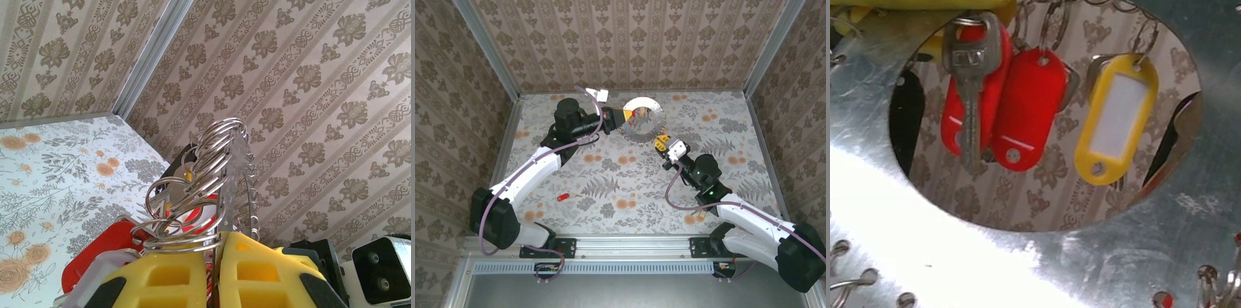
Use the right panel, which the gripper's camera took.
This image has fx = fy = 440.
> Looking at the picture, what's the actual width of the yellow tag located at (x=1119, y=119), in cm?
2.1 cm
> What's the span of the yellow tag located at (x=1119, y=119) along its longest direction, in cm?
4.9 cm
